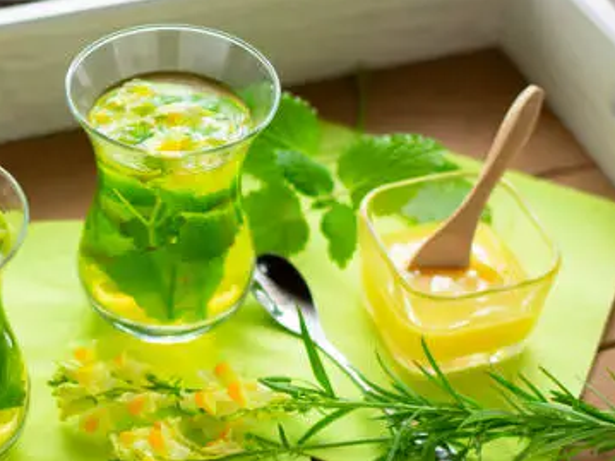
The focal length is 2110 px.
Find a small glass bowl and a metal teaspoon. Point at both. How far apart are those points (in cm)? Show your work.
Small glass bowl: at (453, 311), depth ≈ 70.2 cm
Metal teaspoon: at (300, 300), depth ≈ 73.5 cm
Difference across the image ≈ 4.9 cm
Depth difference = 73.5 - 70.2 = 3.3 cm
Distance = sqrt(difference across the image^2 + depth difference^2) = sqrt(4.9^2 + 3.3^2) = 5.9 cm
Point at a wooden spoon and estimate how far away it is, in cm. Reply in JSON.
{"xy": [494, 168], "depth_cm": 72.1}
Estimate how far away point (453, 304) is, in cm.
69.8
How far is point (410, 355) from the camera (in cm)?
71.3
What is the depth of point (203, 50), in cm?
72.0
